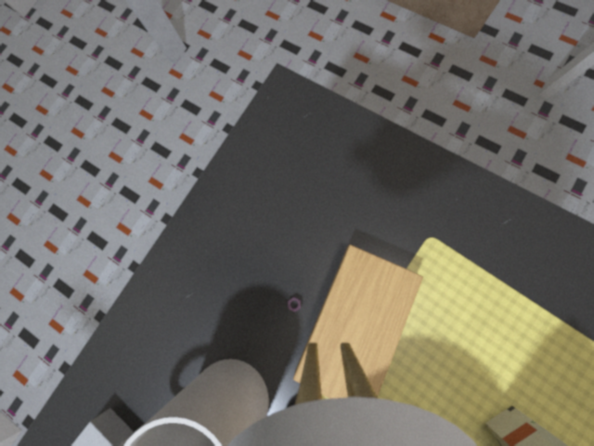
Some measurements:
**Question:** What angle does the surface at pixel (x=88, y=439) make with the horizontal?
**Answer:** Approx. 0 degrees

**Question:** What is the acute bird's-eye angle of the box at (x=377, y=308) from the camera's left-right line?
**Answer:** Approx. 66 degrees

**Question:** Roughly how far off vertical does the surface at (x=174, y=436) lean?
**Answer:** Approx. 0 degrees

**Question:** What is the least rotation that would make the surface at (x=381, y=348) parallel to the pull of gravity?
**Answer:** Approx. 90 degrees

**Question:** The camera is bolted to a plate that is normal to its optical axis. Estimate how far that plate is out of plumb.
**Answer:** Approx. 80 degrees

